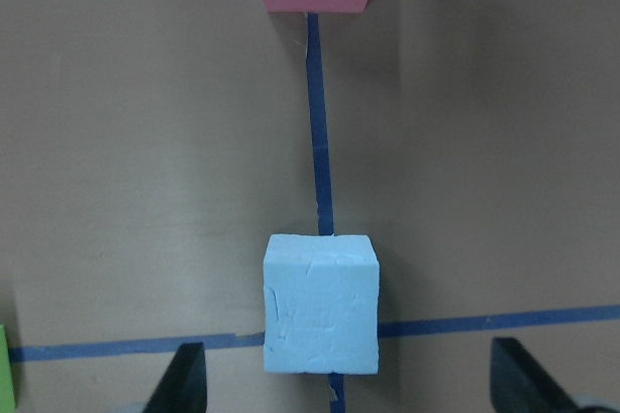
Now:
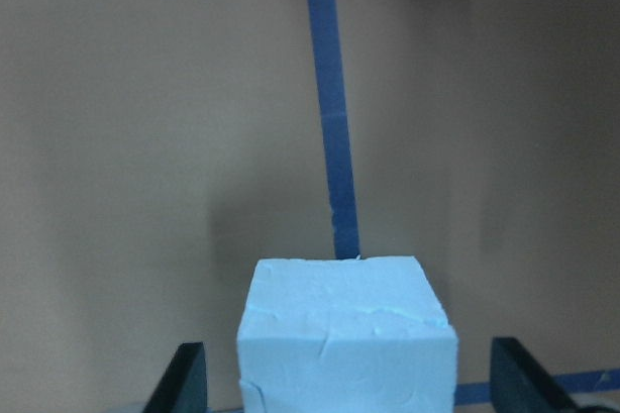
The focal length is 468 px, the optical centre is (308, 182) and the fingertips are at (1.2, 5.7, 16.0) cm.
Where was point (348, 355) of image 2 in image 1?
[321, 273]
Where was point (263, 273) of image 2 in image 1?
[275, 239]
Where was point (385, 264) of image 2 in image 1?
[348, 238]
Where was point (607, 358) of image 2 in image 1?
[489, 307]
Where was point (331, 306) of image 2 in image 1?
[314, 253]
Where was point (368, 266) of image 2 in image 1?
[337, 238]
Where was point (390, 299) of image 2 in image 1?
[347, 250]
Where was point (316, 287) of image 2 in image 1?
[306, 245]
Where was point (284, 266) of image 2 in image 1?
[287, 237]
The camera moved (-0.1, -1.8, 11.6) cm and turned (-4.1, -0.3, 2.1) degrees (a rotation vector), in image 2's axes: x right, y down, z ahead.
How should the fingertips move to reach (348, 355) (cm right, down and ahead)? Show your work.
In image 1: (321, 273)
Lens distortion: small
With the camera's turn undone = (321, 273) rotated by (4.1, 0.3, -2.1) degrees = (326, 238)
Disparity in y = 238 − 355 = -117 px
Pixels from centre = 238 − 182 = 56 px
Depth = (focal length × move down − pixels from centre × move ahead) ÷ disparity = (468 × (-1.8) − 56 × 11.6) ÷ (-117) = (-842.4 − 649.6) ÷ (-117) = -1492 ÷ (-117) = 12.8 cm
Right of the camera = (x − centre x) × depth ÷ focal length = (348 − 308) × 12.8 ÷ 468 = 1.1 cm
Down from the camera = (y − centre y) × depth ÷ focal length = (355 − 182) × 12.8 ÷ 468 = 4.7 cm
From the fingertips = (right, down, depth) − fingertips = (1.1, 4.7, 12.8) − (1.2, 5.7, 16.0) = (-0.1, -1.0, -3.2) cm
Between the fingers? maybe
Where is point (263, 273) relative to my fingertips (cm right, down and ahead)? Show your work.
In image 1: (275, 239)
Lens distortion: small
With the camera's turn undone = (275, 239) rotated by (4.1, 0.3, -2.1) degrees = (279, 206)
Disparity in y = 206 − 273 = -67 px
Pixels from centre = 206 − 182 = 24 px
Depth = (focal length × move down − pixels from centre × move ahead) ÷ disparity = (468 × (-1.8) − 24 × 11.6) ÷ (-67) = (-842.4 − 278.4) ÷ (-67) = -1120.8 ÷ (-67) = 16.7 cm
Right of the camera = (x − centre x) × depth ÷ focal length = (263 − 308) × 16.7 ÷ 468 = -1.6 cm
Down from the camera = (y − centre y) × depth ÷ focal length = (273 − 182) × 16.7 ÷ 468 = 3.2 cm
From the fingertips = (right, down, depth) − fingertips = (-1.6, 3.2, 16.7) − (1.2, 5.7, 16.0) = (-2.8, -2.5, 0.7) cm
Between the fingers? no
